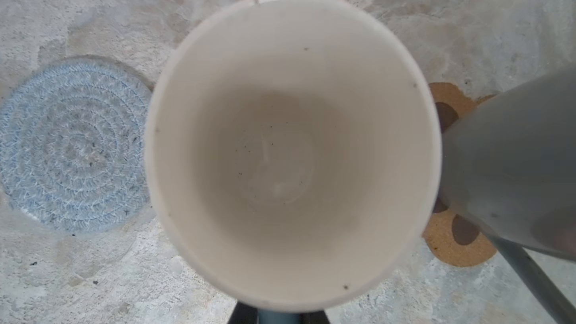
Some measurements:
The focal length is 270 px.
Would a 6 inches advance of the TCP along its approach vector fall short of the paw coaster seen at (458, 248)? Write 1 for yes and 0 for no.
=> 0
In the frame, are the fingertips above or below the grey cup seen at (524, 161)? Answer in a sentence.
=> In the frame, the fingertips are below the grey cup seen at (524, 161).
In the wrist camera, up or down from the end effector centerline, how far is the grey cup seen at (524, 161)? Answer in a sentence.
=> The grey cup seen at (524, 161) is 1.4 inches up.
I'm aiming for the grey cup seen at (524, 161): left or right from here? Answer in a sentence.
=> Pretty sure it's right.
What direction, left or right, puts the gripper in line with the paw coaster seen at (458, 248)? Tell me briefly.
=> My answer: right.
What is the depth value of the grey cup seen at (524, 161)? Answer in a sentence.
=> Its depth is about 4.2 inches.
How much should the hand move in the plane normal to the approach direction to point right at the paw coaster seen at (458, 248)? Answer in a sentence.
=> The in-plane displacement from the gripper axis to the paw coaster seen at (458, 248) amounts to 4.9 inches right and 2.1 inches down.
